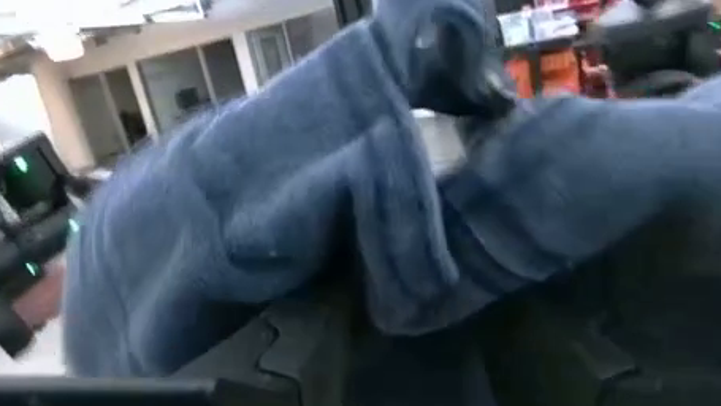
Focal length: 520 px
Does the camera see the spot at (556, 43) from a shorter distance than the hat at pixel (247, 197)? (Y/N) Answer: N
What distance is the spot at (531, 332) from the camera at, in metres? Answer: 0.077 metres
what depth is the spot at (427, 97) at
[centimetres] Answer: 8.2 centimetres
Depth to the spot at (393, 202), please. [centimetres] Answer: 7.8 centimetres
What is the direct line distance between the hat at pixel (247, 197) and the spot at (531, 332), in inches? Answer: 1.9 inches
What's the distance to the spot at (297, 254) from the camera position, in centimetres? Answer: 8.2 centimetres
